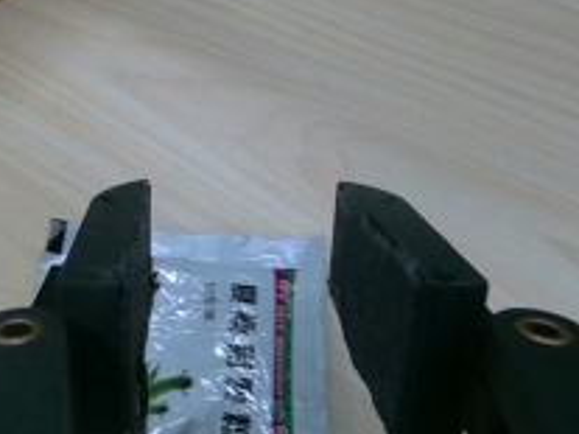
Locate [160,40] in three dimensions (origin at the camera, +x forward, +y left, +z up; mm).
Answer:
(233, 51, 70)

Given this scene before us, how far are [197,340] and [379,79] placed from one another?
0.119 meters

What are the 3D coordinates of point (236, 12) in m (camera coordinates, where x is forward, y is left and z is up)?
(0.243, 0.022, 0.083)

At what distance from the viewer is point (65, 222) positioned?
0.179 meters

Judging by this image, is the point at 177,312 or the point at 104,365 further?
the point at 177,312

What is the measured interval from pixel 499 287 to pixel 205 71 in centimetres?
12.4

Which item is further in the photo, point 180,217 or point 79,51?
point 79,51

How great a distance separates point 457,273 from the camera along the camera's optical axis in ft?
0.249

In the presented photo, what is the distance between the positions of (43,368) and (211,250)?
0.393 ft

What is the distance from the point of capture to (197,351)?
160 millimetres

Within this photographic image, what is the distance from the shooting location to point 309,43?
235mm

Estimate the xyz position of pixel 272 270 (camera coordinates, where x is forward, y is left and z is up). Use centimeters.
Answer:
(17.8, 0.6, -1.5)

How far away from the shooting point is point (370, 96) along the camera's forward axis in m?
0.222

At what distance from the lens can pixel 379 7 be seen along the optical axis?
24.7cm

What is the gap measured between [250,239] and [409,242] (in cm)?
10.5

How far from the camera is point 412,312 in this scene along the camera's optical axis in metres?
0.075

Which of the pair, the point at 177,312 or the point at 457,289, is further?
the point at 177,312

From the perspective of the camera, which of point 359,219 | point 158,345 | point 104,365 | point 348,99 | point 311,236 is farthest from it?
point 348,99

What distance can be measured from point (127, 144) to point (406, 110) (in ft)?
0.322

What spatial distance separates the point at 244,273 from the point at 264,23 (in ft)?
0.371

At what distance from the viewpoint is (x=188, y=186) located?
0.652 feet

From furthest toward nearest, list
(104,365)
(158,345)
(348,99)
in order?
(348,99)
(158,345)
(104,365)

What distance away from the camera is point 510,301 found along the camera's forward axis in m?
0.184
